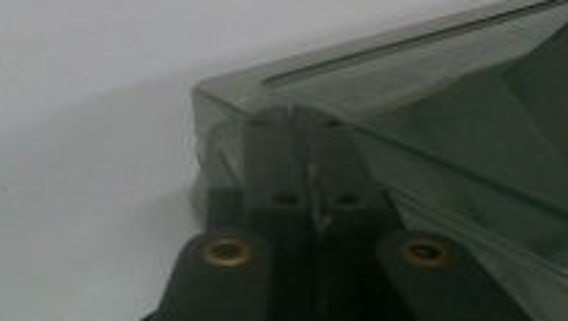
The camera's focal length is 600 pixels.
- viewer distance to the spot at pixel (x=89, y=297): 16.0 centimetres
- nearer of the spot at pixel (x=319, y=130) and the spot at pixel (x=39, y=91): the spot at pixel (x=319, y=130)
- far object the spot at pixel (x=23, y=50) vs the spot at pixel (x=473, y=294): the spot at pixel (x=23, y=50)
